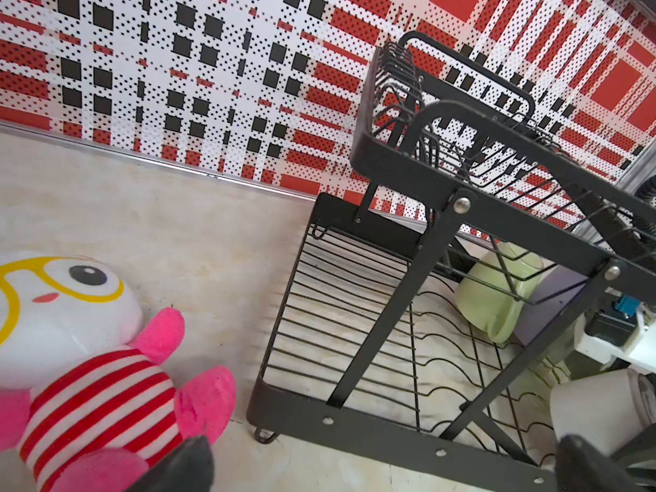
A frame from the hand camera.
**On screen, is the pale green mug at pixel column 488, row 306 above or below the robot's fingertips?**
Above

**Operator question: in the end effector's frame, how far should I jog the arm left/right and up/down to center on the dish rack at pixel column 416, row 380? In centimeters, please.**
Right by 3.9cm; down by 20.8cm

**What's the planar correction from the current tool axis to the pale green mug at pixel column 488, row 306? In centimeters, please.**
Right by 13.9cm; down by 18.3cm

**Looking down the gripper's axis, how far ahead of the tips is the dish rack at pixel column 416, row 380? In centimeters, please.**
Approximately 23.0cm

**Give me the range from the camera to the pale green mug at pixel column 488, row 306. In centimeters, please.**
Approximately 46.8cm

